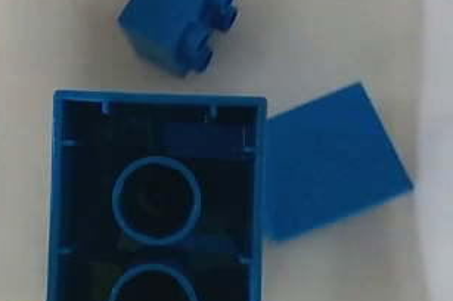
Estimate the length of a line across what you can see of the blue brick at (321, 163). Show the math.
Real size ≈ 3.1 cm
Edge pixels: (299, 106), (343, 217)
Size in the image = sqrt((343 - 299)^2 + (217 - 106)^2) = 119 px
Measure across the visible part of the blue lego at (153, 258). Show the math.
Real size ≈ 3.2 cm
Edge pixels: (48, 255), (261, 262)
Size in the image = sqrt((261 - 48)^2 + (262 - 255)^2) = 213 px
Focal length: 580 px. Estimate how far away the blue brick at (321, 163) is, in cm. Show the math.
Distance from the camera = focal length * real size / size in the image = 580 * 3.1 / 119 = 15.1 cm
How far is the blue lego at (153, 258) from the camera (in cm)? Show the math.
Distance from the camera = focal length * real size / size in the image = 580 * 3.2 / 213 = 8.7 cm
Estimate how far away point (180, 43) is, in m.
0.173
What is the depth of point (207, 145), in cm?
9.6
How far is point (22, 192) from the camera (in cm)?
14.1
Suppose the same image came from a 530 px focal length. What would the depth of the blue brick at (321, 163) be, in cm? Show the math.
Distance from the camera = focal length * real size / size in the image = 530 * 3.1 / 119 = 13.8 cm
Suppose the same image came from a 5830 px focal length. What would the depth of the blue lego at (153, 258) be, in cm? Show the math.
Distance from the camera = focal length * real size / size in the image = 5830 * 3.2 / 213 = 87.6 cm
